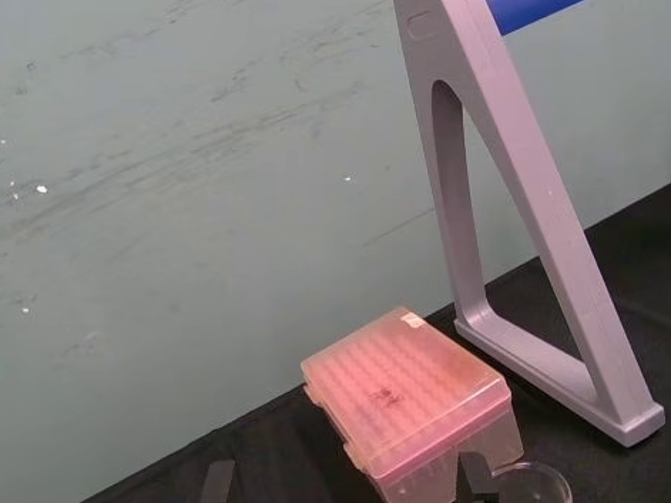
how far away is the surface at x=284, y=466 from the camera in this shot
I'd say 0.370 m.
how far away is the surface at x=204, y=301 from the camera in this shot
I'd say 0.699 m.
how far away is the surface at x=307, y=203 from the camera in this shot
I'd say 0.706 m.
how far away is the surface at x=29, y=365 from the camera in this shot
I'd say 0.656 m.
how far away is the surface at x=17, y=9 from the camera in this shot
I'd say 0.556 m.
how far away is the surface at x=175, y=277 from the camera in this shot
I'd say 0.679 m.
